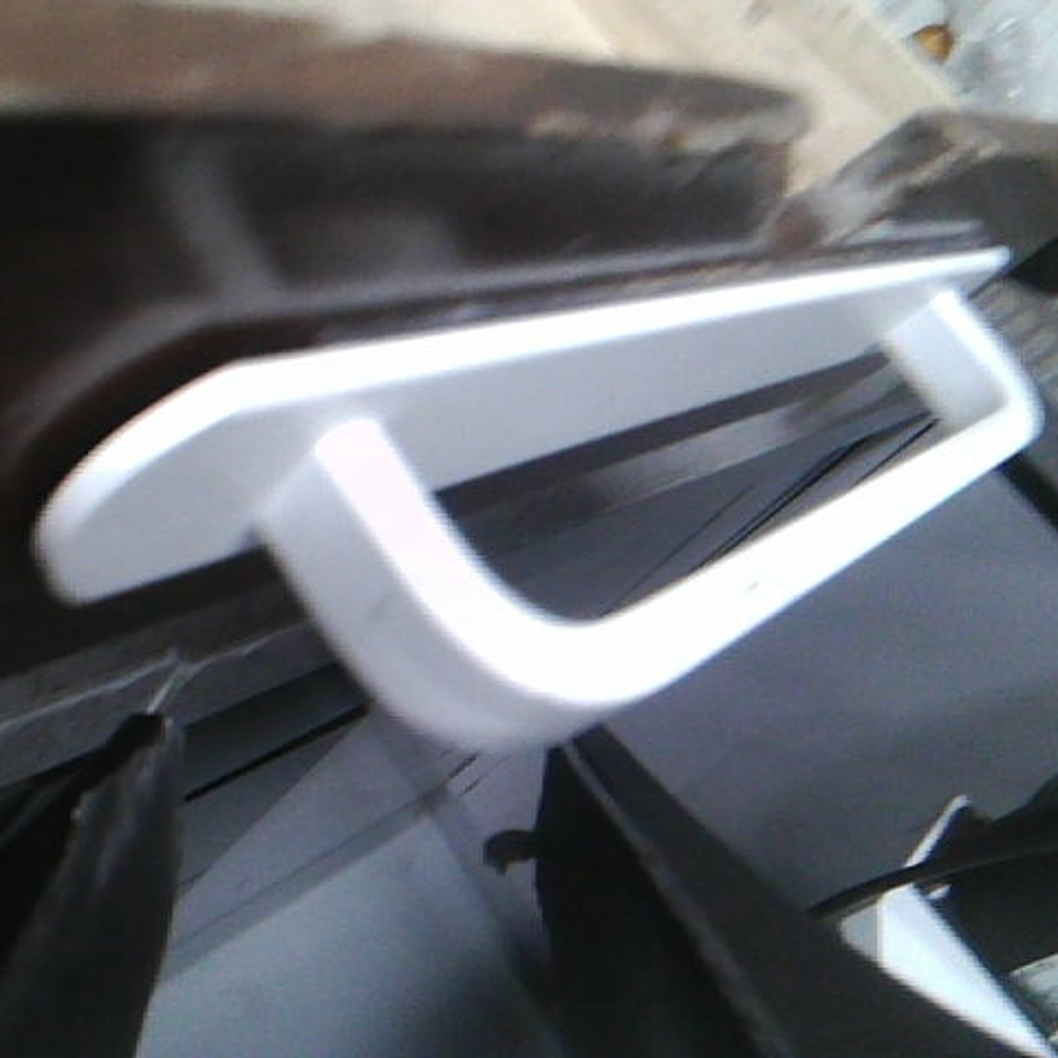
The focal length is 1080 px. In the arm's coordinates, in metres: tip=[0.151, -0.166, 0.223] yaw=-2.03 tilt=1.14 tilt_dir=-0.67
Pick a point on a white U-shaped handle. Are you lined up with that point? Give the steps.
White U-shaped handle: at (547, 664)
Where the gripper would land, going straight down: (368, 794)
Offset right in the image ≈ -0.002 m
Offset up in the image ≈ -0.004 m
Image right, in the arm's axes = (cos(yaw), sin(yaw)) = (cos(-2.03), sin(-2.03)) = (-0.443, -0.896)
Image up, in the arm's axes = (-sin(yaw), cos(yaw)) = (0.896, -0.443)
Move = offset right × image right + offset up × image up = -0.002 × (-0.443, -0.896) + (-0.004) × (0.896, -0.443) = (-0.003, 0.004) m
New position = tip + move = (0.151, -0.166) + (-0.003, 0.004) = (0.148, -0.162) m
Distance to move = √((-0.003)² + 0.004²) = 0.005 m
Lined up (within 0.02 m)? 0.005 < 0.02, so yes
